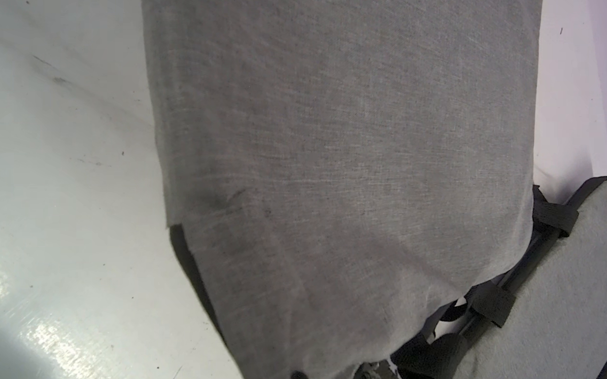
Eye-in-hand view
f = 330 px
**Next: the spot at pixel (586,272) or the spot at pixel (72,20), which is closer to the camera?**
The spot at pixel (72,20) is nearer the lens.

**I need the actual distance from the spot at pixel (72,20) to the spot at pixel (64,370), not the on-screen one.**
Just about 0.180 metres.

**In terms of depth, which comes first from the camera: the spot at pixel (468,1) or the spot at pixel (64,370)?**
The spot at pixel (64,370) sits closer.

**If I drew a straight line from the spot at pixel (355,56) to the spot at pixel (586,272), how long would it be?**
approx 0.490 metres

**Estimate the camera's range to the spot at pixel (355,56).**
0.157 metres, roughly.

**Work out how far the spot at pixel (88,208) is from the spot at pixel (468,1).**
That's roughly 0.264 metres.

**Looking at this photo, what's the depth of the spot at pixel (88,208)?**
Around 0.177 metres.

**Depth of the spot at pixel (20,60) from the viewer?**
It's roughly 0.160 metres from the lens.

